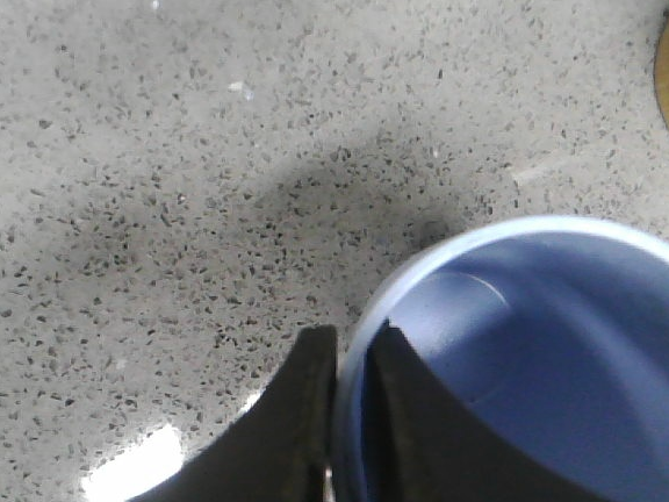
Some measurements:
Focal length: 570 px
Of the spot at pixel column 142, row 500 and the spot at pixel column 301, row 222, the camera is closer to the spot at pixel column 142, row 500.
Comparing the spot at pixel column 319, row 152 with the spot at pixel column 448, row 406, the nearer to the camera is the spot at pixel column 448, row 406.
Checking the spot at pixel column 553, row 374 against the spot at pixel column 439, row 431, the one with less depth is the spot at pixel column 439, row 431.
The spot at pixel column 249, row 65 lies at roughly 0.19 metres from the camera.
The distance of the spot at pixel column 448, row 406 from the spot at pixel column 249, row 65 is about 0.14 metres.
